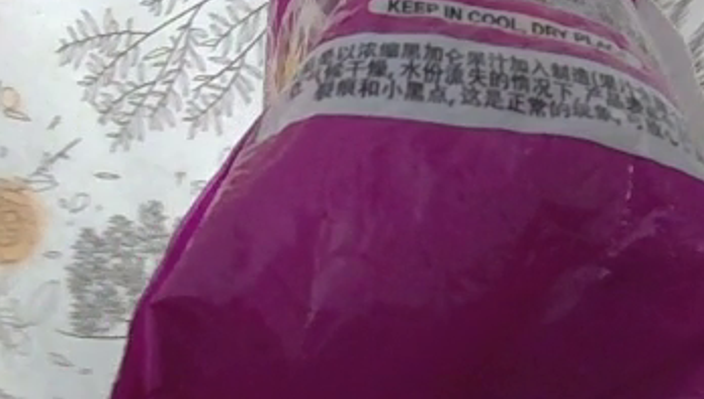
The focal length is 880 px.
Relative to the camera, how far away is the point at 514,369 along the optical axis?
2.84 inches

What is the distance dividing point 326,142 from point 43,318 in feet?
0.869

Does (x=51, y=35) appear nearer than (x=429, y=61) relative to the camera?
No

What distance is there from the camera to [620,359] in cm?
7.3

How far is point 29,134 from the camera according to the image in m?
0.311

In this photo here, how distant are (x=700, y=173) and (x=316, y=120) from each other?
0.120 feet

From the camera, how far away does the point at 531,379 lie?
72mm

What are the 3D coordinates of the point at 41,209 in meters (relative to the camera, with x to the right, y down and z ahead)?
(-0.104, 0.003, 0.312)

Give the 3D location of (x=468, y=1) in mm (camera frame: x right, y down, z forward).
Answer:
(13, -21, 94)

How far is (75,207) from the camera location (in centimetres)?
30.6

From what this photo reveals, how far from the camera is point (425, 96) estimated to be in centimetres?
8.2

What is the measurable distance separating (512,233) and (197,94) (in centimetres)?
22.0

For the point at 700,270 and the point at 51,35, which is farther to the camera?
the point at 51,35

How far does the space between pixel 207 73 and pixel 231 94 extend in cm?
1.0

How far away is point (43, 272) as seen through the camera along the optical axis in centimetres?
31.6

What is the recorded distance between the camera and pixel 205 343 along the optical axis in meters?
0.070

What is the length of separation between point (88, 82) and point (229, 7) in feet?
0.190

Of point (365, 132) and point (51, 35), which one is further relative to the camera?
point (51, 35)

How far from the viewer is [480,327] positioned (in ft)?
0.235

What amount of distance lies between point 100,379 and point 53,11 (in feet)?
0.408

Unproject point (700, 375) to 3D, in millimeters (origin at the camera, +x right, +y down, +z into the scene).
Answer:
(30, 15, 72)
